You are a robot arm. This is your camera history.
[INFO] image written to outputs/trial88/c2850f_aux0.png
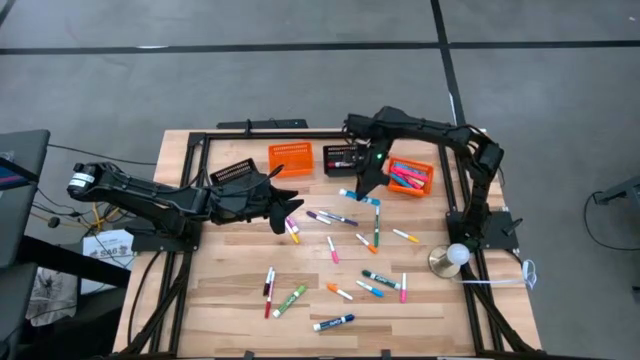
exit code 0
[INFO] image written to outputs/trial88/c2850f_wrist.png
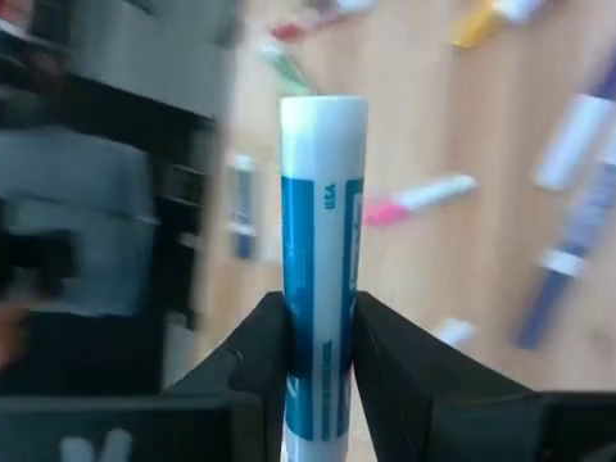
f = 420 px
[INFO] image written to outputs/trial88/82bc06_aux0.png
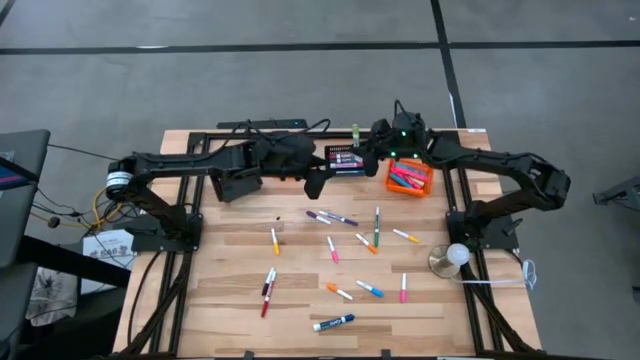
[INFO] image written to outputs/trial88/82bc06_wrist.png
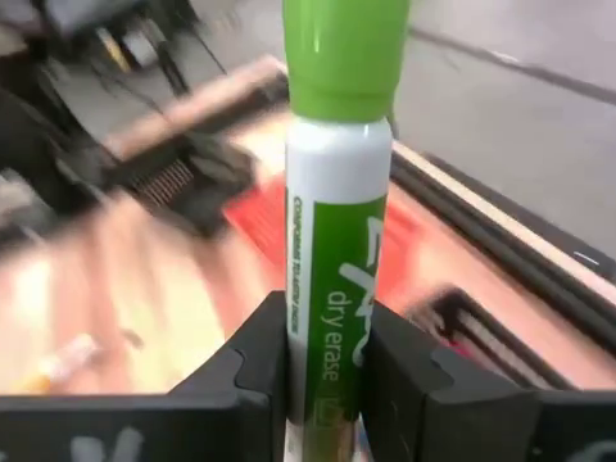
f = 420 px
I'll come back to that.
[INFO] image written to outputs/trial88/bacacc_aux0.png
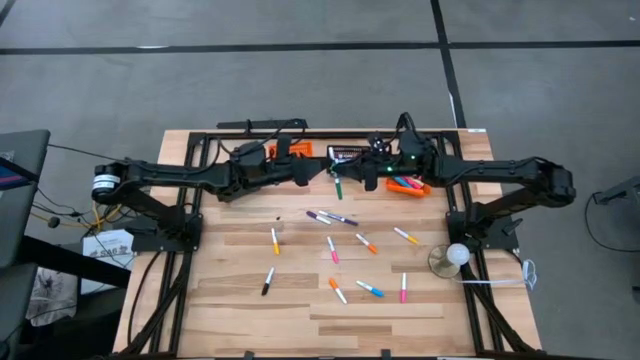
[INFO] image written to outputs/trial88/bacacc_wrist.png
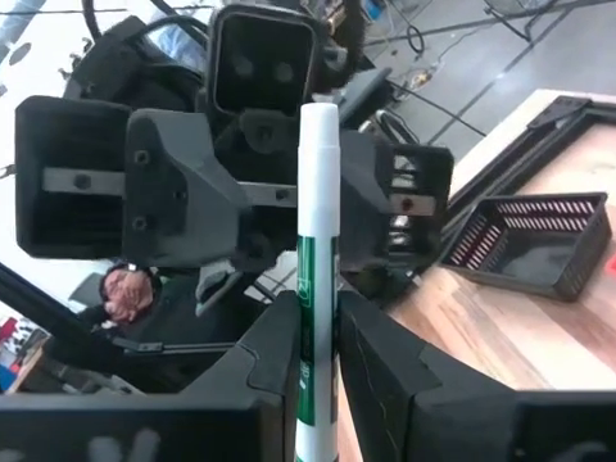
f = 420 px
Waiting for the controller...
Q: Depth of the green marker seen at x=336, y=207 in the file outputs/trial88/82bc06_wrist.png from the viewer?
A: approximately 63 millimetres
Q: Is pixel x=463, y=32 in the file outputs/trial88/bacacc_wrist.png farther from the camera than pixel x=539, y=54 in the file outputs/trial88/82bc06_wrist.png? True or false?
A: true
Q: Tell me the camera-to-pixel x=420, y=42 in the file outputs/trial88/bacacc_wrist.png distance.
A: approximately 4245 millimetres
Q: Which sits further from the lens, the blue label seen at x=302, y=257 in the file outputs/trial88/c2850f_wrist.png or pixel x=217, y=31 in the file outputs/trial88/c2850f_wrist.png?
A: pixel x=217, y=31 in the file outputs/trial88/c2850f_wrist.png
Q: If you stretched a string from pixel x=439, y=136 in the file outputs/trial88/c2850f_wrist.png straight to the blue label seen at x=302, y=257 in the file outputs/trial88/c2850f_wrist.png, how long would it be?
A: approximately 247 millimetres
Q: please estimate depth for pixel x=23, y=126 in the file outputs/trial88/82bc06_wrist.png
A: approximately 488 millimetres
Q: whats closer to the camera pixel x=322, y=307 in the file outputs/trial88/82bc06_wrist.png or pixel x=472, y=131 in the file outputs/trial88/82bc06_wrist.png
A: pixel x=322, y=307 in the file outputs/trial88/82bc06_wrist.png
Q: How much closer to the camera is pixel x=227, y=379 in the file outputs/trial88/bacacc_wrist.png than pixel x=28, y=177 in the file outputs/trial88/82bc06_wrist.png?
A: 458 millimetres
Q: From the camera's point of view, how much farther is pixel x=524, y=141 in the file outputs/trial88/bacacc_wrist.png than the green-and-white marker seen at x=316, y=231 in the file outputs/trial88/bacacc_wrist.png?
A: approximately 529 millimetres
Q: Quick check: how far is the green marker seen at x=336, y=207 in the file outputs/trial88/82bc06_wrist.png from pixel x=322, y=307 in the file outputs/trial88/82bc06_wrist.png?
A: approximately 19 millimetres
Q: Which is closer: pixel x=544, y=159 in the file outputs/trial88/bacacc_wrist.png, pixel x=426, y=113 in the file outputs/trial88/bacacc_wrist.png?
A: pixel x=544, y=159 in the file outputs/trial88/bacacc_wrist.png
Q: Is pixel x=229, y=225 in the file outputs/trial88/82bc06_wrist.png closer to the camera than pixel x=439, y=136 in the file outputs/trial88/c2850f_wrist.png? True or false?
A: false
